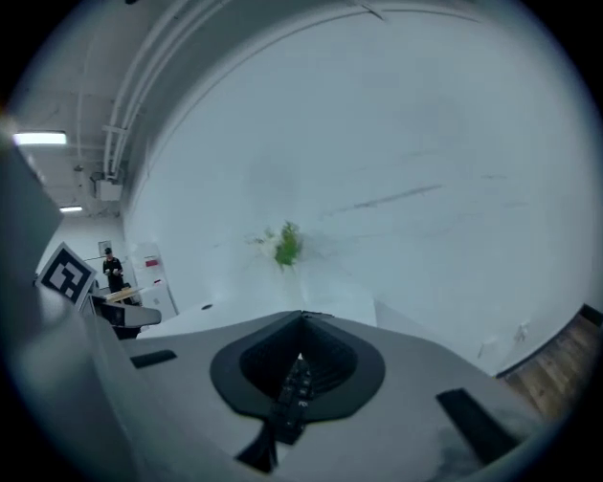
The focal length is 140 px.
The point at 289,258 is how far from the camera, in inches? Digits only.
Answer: 18.1
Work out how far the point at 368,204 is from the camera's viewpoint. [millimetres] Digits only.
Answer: 430
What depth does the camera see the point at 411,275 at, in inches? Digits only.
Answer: 15.9
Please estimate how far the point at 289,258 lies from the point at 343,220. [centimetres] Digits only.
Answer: 21.7
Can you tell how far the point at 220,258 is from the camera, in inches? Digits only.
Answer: 28.8
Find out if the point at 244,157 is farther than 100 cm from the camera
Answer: No.
